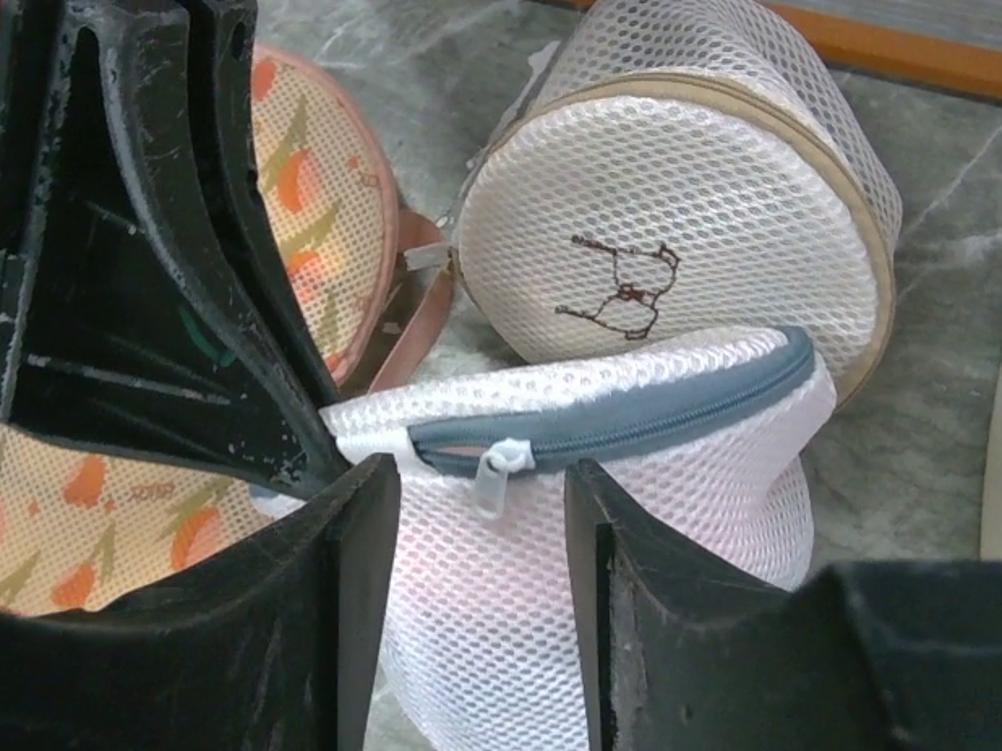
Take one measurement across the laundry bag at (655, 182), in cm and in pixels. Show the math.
Actual size ≈ 15.8 cm
Opposite edges: (481, 162), (900, 211)
Apparent size = √((900 − 481)² + (211 − 162)²) = 422 px
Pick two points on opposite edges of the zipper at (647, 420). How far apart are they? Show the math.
Actual size ≈ 9.2 cm
Opposite edges: (447, 474), (809, 377)
Apparent size = √((809 − 447)² + (474 − 377)²) = 375 px
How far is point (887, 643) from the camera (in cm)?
3.2
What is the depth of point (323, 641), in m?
0.09
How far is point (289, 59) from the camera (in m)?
0.33
